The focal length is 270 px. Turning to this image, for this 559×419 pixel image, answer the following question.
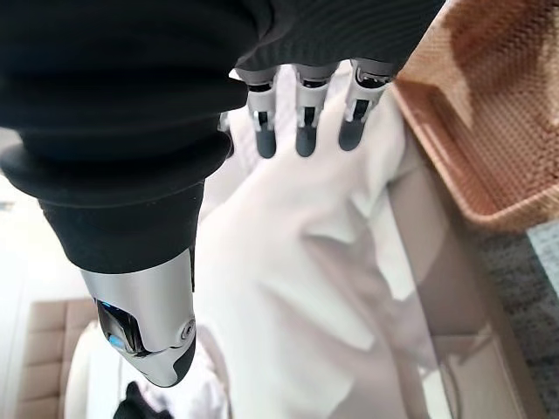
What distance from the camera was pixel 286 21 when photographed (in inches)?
2.73

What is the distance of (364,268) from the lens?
37.1cm

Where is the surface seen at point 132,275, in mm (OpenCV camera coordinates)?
(-40, 16, 81)

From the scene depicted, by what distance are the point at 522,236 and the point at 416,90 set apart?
0.28m

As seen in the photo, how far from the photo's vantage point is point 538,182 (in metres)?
0.33

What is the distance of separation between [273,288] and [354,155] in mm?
219

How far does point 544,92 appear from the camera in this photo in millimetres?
335

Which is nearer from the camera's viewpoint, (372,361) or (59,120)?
(59,120)

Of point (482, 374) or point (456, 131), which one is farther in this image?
point (456, 131)

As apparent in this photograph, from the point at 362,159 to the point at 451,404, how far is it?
1.020 ft

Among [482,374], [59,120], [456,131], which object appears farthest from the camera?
[456,131]

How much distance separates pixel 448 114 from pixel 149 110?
48.3 cm

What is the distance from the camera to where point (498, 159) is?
361 mm

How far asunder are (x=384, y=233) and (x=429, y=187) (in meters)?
0.09

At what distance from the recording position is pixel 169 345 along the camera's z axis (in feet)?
0.35

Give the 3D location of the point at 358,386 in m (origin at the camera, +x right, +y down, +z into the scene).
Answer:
(0.100, 0.182, 0.305)

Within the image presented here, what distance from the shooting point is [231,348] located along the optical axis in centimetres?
33.5

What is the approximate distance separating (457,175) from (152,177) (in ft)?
1.29

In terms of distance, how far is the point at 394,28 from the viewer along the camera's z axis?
0.258 ft

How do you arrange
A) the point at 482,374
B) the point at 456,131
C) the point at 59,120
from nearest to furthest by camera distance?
the point at 59,120 < the point at 482,374 < the point at 456,131

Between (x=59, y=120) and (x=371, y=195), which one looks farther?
(x=371, y=195)

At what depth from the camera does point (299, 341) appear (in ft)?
1.04

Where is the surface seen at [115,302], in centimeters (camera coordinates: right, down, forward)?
(-4.9, 2.6, 8.8)
